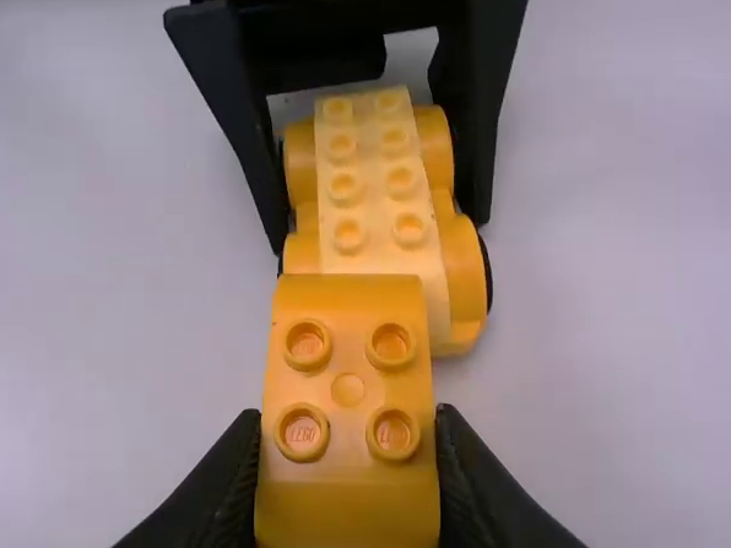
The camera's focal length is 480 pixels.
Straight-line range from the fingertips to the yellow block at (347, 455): 0.012m.
